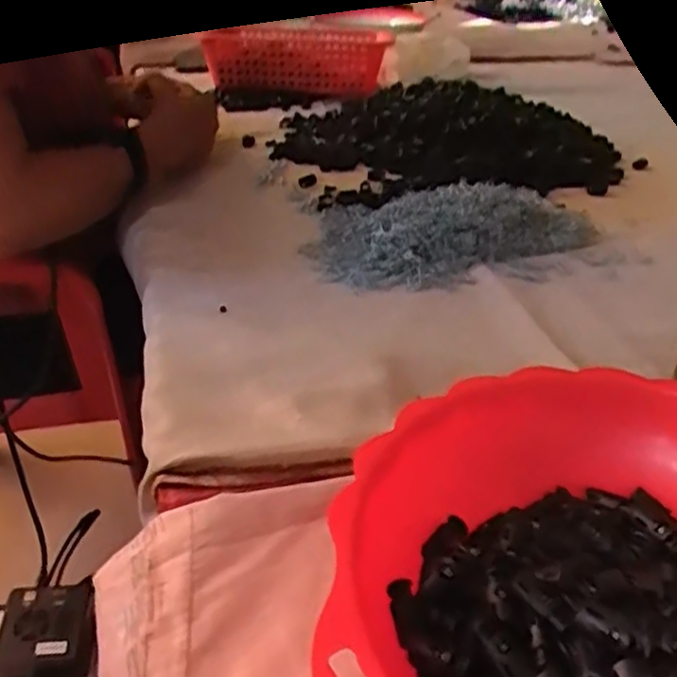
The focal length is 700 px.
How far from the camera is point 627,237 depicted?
67.2cm

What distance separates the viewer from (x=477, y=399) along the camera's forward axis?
345 millimetres

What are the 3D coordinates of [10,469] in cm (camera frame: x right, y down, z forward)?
(-50.7, 20.2, 108.4)

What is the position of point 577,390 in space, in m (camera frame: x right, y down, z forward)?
(0.122, 0.026, 0.359)

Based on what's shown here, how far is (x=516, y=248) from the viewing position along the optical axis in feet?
2.054

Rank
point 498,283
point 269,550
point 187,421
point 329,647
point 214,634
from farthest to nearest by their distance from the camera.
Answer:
point 498,283, point 187,421, point 269,550, point 214,634, point 329,647

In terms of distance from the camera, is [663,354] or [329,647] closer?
[329,647]

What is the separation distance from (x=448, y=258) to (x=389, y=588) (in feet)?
1.194

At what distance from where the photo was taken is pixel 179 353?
49.7cm

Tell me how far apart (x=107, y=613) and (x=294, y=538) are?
99 millimetres

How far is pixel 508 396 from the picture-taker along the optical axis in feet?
1.151

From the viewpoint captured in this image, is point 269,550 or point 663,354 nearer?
point 269,550

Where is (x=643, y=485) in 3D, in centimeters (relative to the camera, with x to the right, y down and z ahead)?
(15.6, 7.5, 35.9)

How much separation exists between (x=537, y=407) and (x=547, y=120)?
609 mm

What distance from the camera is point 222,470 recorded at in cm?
40.1

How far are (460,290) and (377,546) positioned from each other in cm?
31.8

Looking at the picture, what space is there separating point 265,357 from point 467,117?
47.7 centimetres

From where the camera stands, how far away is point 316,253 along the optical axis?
2.066 ft

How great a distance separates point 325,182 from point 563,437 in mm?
478

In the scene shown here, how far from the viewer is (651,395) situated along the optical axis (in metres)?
0.355

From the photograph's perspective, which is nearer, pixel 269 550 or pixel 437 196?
pixel 269 550

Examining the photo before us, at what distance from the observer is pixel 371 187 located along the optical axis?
743mm

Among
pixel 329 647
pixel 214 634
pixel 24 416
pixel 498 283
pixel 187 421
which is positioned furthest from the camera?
pixel 24 416
